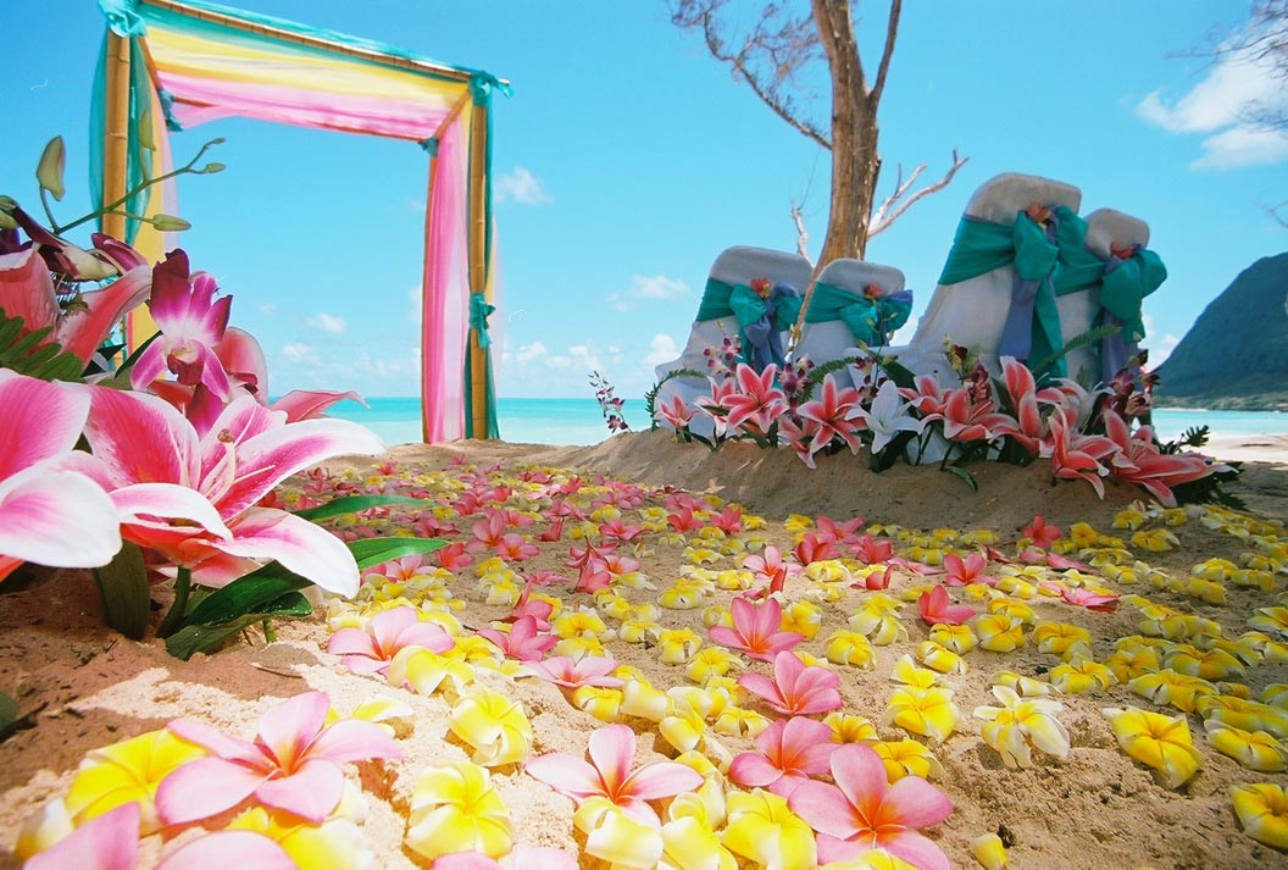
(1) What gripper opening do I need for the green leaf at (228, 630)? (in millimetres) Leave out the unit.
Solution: 30
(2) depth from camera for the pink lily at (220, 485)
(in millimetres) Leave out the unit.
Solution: 462
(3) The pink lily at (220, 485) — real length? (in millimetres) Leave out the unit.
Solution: 167
